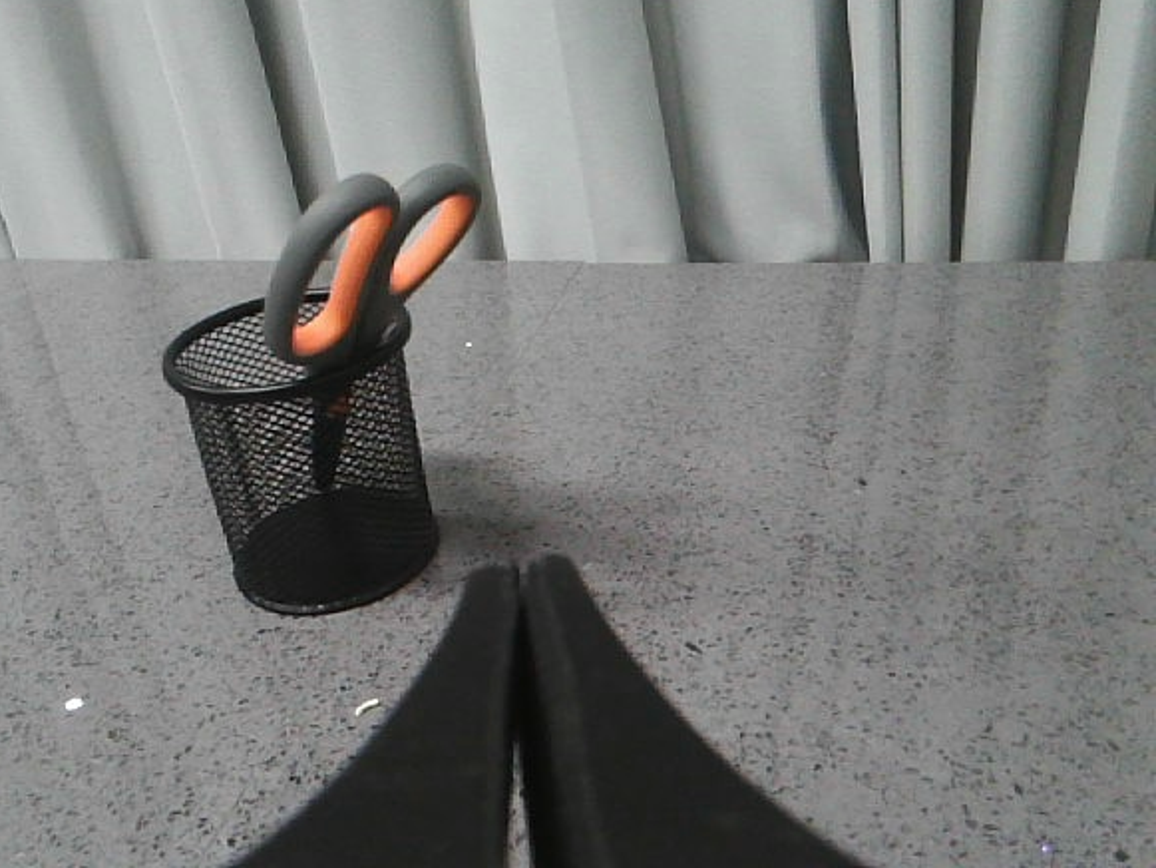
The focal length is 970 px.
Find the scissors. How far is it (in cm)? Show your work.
Pixel: (375, 279)
Edges: (282, 358), (425, 169)
Apparent size = √((425 - 282)² + (358 - 169)²) = 237 px
True size ≈ 7.2 cm
Distance = focal length × true size / apparent size = 970 × 7.2 / 237 = 29.5 cm
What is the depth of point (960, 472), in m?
0.401
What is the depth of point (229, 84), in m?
0.690
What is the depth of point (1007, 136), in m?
0.581
